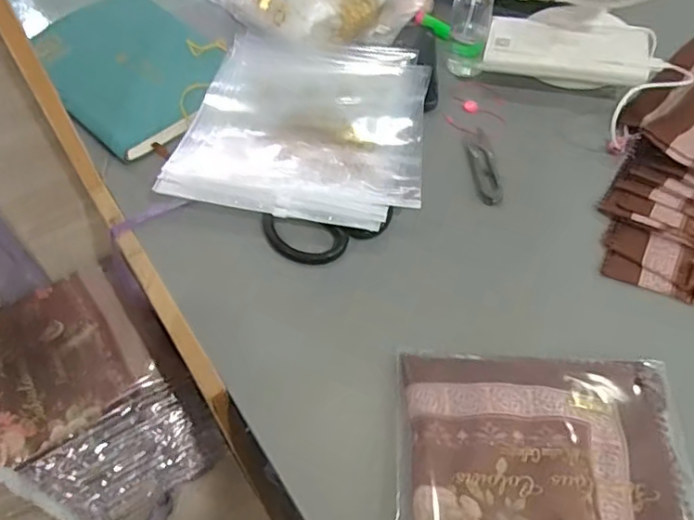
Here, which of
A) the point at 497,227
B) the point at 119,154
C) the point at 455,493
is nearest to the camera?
the point at 455,493

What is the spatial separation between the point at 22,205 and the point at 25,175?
40 mm

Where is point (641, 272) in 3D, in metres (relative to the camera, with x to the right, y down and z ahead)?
(0.242, 0.010, 0.484)

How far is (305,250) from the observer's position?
523mm

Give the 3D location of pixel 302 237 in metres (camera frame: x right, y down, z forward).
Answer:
(-0.040, -0.020, 0.527)

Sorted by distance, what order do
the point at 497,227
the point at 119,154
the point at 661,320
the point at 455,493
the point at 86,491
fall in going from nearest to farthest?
the point at 455,493, the point at 661,320, the point at 497,227, the point at 119,154, the point at 86,491

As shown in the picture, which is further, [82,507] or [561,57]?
[82,507]

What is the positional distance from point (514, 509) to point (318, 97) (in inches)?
17.05

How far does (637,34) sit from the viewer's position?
0.60 meters

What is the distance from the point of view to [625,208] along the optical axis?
1.687 ft

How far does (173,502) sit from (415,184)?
0.55 meters

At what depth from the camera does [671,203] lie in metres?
0.51

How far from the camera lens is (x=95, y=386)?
0.62 m

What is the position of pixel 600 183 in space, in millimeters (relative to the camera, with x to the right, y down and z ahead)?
(233, -70, 541)

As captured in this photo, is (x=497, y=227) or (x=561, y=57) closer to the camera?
(x=497, y=227)

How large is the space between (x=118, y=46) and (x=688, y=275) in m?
0.64

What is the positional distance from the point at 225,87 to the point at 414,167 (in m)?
0.23

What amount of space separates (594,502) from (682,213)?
270 millimetres

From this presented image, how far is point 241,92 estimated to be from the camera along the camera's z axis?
625 mm

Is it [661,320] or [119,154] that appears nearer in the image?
[661,320]

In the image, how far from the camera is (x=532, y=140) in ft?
1.94

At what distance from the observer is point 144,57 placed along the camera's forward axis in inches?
26.73

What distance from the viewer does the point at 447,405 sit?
16.27 inches
